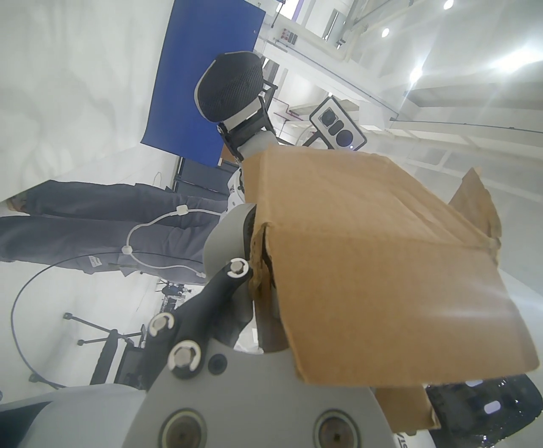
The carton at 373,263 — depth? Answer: 7.3 cm
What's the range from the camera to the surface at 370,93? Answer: 500.0 cm
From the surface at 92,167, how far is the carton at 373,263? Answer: 179.4 cm
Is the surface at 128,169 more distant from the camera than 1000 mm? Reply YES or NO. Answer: YES
